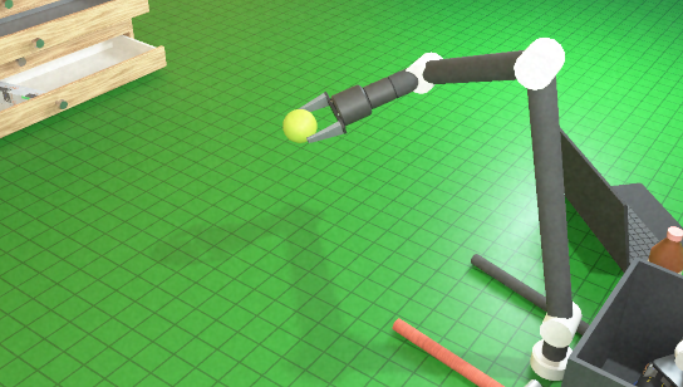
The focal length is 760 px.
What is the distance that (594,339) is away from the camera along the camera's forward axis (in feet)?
3.94

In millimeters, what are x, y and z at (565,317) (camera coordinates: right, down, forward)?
(388, 214, 1298)

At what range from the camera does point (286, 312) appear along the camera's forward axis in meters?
1.51

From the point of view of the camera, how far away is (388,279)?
1.59 metres

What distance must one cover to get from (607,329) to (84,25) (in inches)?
62.85

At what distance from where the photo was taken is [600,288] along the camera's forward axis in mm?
1570

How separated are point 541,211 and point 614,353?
390 millimetres

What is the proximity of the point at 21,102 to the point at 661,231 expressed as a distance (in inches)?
66.04

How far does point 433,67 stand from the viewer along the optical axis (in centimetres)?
135.7

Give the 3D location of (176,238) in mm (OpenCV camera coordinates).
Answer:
(-357, 96, 1695)

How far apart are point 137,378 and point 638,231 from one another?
1.12m

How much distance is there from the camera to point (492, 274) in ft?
5.19

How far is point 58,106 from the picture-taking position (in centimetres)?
207.5

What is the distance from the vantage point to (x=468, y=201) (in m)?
1.82
